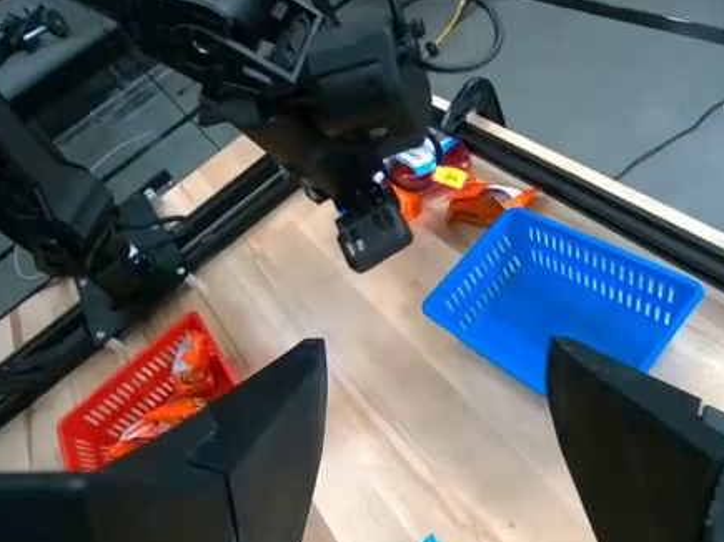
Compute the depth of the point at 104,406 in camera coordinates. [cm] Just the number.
49.2
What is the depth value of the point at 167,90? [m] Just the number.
3.115
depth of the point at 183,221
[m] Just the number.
0.665
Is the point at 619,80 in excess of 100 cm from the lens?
Yes.
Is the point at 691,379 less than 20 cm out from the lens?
No.
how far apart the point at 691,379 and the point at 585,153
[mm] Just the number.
1444
